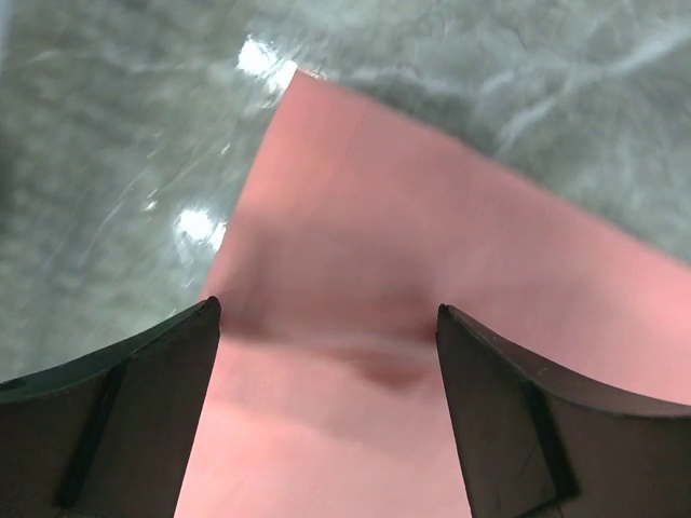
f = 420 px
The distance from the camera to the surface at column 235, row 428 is 189 millimeters.
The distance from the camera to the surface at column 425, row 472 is 191 millimeters.
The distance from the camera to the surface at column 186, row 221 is 155 millimeters.
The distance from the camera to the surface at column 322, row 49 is 134 millimeters.
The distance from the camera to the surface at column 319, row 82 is 137 millimeters.
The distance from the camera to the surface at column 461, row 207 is 152 millimeters.
